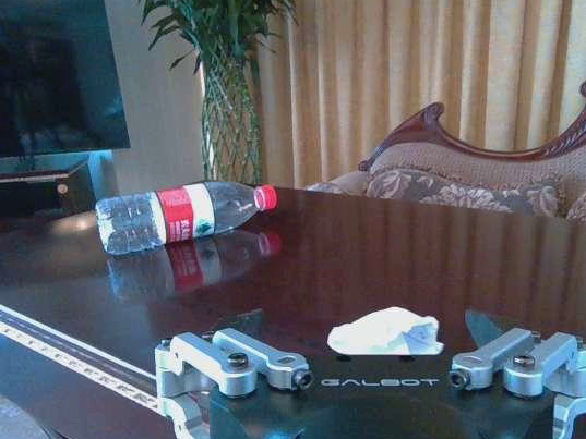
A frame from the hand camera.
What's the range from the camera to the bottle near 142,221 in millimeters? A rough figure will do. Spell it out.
four hundred fifty-nine millimetres
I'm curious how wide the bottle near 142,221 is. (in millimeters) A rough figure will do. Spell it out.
sixty millimetres
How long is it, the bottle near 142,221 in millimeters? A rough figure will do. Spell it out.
two hundred five millimetres
